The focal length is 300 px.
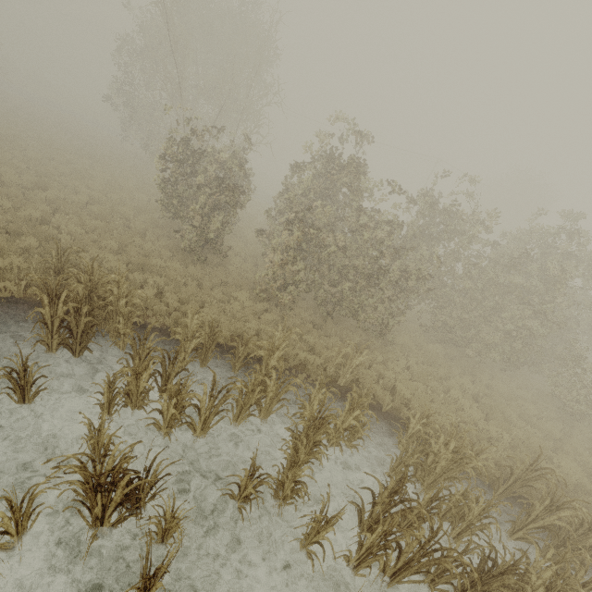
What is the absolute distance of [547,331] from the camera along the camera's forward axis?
1196 cm

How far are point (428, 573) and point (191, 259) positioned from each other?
10990mm

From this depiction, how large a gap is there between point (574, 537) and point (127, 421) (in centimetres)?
870

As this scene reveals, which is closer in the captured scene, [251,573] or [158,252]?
[251,573]

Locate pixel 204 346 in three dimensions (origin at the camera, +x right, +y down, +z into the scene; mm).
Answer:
(-2172, 1202, 7055)

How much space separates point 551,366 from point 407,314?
20.1ft

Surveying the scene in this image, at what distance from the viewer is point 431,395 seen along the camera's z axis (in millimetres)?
9984

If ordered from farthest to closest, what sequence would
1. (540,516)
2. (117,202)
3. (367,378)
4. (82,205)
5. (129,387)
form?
(117,202) → (82,205) → (367,378) → (540,516) → (129,387)

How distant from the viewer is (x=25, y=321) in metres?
6.75

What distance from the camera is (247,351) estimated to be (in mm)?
7449

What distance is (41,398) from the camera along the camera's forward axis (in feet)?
18.2

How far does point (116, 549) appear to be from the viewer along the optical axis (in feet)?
14.0

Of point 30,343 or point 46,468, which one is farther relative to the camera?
point 30,343

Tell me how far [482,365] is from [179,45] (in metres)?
26.3

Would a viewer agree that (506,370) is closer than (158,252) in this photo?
No

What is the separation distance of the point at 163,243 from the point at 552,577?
45.5 feet

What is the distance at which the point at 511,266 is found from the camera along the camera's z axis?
11.9m

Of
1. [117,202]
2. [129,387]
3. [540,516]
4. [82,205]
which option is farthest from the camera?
[117,202]

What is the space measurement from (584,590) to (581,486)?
16.3 ft

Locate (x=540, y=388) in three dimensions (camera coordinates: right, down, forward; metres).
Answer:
(11.32, 4.30, 13.70)

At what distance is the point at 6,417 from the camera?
508 cm

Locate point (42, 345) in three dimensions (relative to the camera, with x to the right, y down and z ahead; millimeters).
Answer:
(-5512, 1074, 6426)
